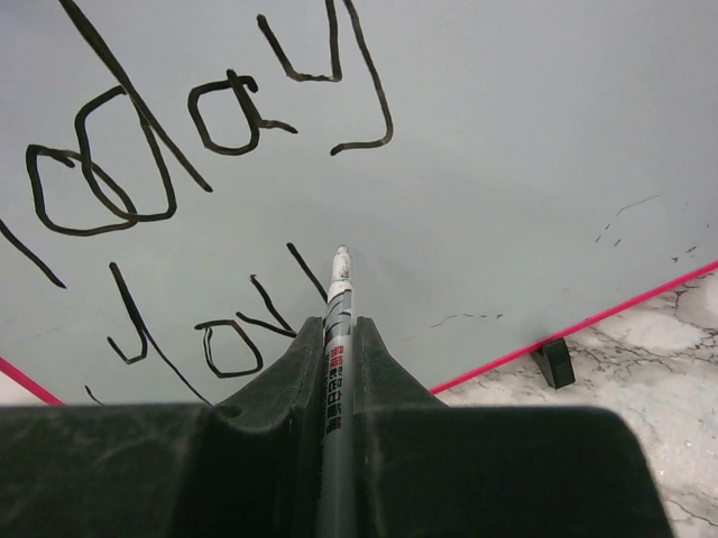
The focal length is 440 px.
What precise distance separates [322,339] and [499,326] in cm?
16.5

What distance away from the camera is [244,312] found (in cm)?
22.2

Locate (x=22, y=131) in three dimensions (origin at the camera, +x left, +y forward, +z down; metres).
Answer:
(0.125, 0.161, -0.052)

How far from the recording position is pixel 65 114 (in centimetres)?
16.1

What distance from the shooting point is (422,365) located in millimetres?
265

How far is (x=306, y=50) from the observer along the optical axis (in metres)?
0.167

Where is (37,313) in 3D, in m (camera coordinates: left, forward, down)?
(0.149, 0.199, 0.019)

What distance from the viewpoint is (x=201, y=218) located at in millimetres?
192

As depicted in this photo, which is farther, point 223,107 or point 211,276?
point 211,276

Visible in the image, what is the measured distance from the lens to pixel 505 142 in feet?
0.662

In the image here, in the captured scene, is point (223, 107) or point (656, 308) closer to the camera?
point (223, 107)

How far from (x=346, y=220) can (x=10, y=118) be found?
13.3cm

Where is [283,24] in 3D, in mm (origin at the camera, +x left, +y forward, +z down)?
(29, 160, -91)

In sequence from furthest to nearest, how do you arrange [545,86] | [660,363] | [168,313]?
[660,363] → [168,313] → [545,86]

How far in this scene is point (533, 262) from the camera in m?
0.241

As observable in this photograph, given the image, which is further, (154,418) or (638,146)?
(638,146)

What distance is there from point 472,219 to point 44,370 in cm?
22.6

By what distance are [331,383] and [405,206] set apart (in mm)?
120

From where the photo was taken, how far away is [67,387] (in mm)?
224

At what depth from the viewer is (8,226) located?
177 mm

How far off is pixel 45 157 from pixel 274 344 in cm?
13.1

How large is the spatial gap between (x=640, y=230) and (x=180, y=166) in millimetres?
240

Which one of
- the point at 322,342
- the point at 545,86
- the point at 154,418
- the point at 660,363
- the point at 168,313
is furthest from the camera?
the point at 660,363
